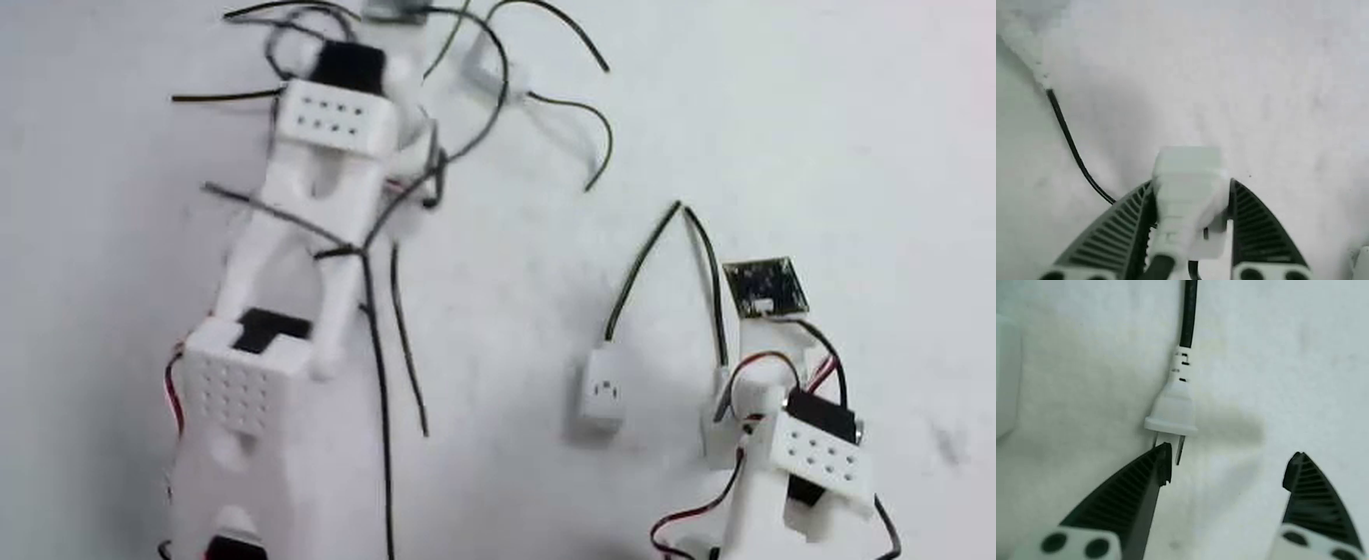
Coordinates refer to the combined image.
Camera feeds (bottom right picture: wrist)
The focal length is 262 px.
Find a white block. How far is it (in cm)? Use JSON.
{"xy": [1005, 379], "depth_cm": 10.7}
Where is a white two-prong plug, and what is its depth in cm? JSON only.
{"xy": [1171, 409], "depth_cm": 11.4}
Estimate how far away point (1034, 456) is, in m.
0.124
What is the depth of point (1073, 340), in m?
0.113
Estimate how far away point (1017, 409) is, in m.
0.118
